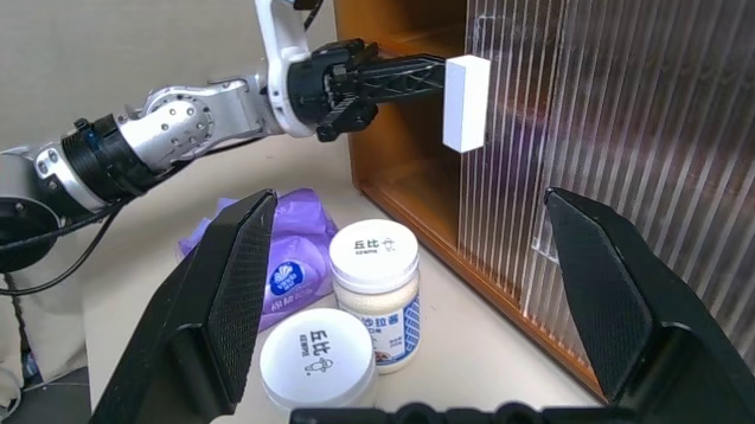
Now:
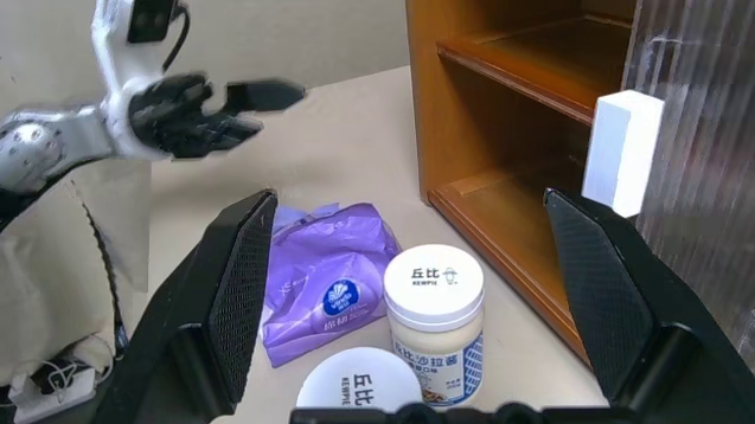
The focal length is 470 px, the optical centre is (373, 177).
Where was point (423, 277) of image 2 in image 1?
[365, 247]
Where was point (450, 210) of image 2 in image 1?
[381, 196]
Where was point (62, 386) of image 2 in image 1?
out of view
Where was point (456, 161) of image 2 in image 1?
[384, 151]
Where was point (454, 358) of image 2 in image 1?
[395, 317]
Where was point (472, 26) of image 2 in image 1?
[394, 27]
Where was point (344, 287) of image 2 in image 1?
[289, 268]
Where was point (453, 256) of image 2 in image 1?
[389, 228]
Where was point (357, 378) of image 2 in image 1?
[313, 334]
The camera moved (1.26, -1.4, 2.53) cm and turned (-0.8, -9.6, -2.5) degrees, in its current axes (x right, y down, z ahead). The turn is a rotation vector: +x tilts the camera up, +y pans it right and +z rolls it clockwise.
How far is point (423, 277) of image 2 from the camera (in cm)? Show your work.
In image 1: (365, 247)
Lens distortion: small
Corrected for the turn = (365, 247) rotated by (0.8, 9.6, 2.5) degrees = (441, 242)
Shift in y = 242 - 277 = -35 px
Pixels from centre = 242 - 177 = 65 px
Depth = (focal length · move down - pixels from centre · move ahead) / shift = (470 · (-1.4) - 65 · 2.53) / (-35) = (-658 - 164.45) / (-35) = -822.45 / (-35) = 23.5 cm
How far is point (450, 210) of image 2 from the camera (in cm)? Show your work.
In image 1: (381, 196)
Lens distortion: small
Corrected for the turn = (381, 196) rotated by (0.8, 9.6, 2.5) degrees = (460, 192)
Shift in y = 192 - 210 = -18 px
Pixels from centre = 192 - 177 = 15 px
Depth = (focal length · move down - pixels from centre · move ahead) / shift = (470 · (-1.4) - 15 · 2.53) / (-18) = (-658 - 37.95) / (-18) = -695.95 / (-18) = 38.7 cm
